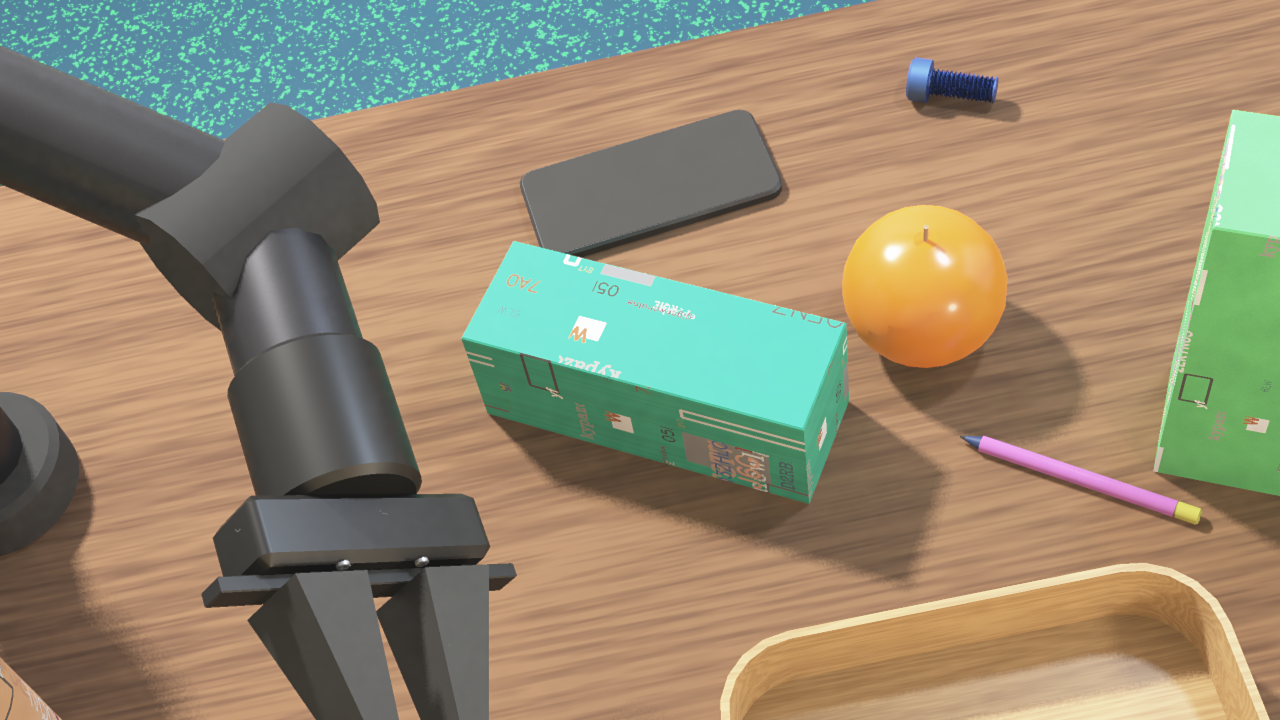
nearest pick (the box at 661,369, the phone at 651,185) = The box
3D distance between the pen at 1086,478 and the phone at 651,185 = 29.8 cm
the bolt at 947,83 z distance from camera = 98.9 cm
farthest of point 326,526 and the pen at 1086,478 = The pen at 1086,478
closer one (point 840,493, point 404,662) = Point 404,662
point 392,668 depth (from camera) = 83.9 cm
point 223,126 distance to camera = 222.9 cm
